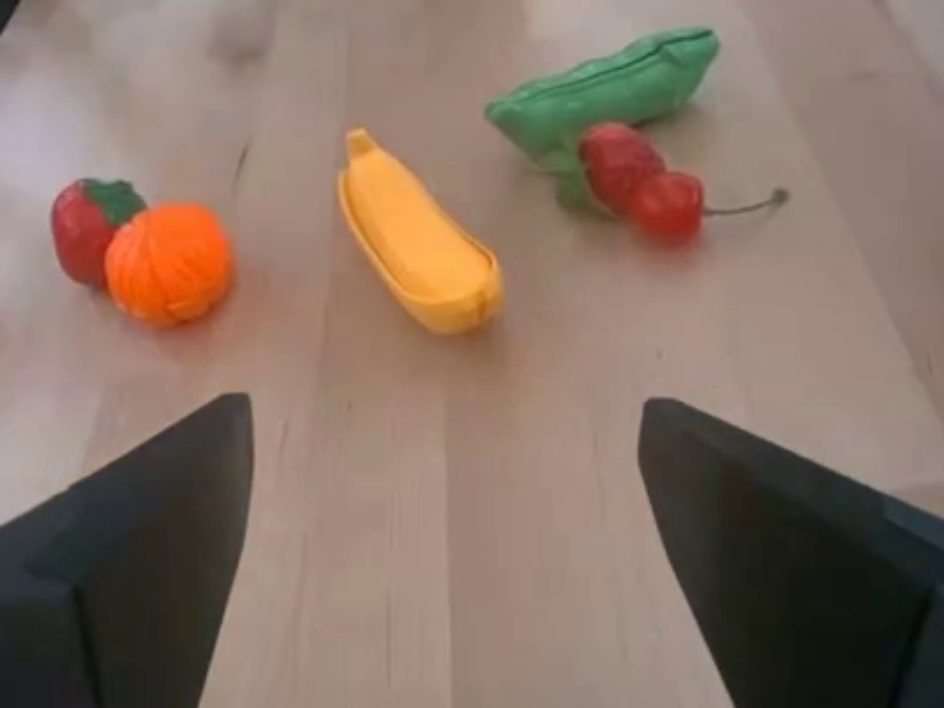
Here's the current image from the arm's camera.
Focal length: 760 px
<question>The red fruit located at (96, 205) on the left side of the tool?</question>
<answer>Yep</answer>
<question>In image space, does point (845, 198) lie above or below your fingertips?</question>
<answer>In the photo, point (845, 198) is above the fingertips.</answer>
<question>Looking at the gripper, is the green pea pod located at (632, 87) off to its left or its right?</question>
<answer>The green pea pod located at (632, 87)? right.</answer>
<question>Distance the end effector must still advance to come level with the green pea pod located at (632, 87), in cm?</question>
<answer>21.2 centimetres from the fingertips.</answer>
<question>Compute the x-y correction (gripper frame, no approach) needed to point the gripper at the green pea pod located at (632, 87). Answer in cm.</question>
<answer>The gripper should go 8.5 centimetres right and 3.6 centimetres up.</answer>
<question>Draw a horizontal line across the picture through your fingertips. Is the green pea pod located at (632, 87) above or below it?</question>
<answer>In the picture, the green pea pod located at (632, 87) is above the fingertips.</answer>
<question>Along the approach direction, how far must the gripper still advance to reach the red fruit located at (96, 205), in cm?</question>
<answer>22.6 centimetres more.</answer>
